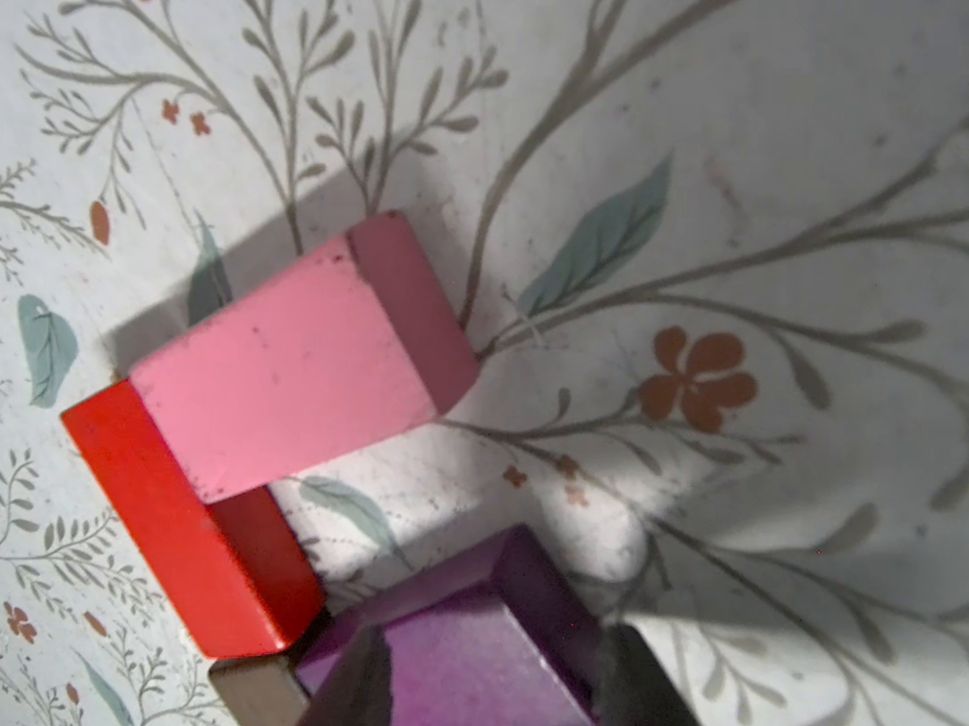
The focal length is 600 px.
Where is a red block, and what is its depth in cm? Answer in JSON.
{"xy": [227, 561], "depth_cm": 12.0}
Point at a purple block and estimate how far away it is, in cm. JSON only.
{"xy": [489, 628], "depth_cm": 9.8}
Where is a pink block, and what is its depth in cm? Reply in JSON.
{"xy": [335, 360], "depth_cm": 9.0}
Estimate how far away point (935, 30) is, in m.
0.064
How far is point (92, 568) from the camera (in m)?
0.175
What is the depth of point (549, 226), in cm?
8.7
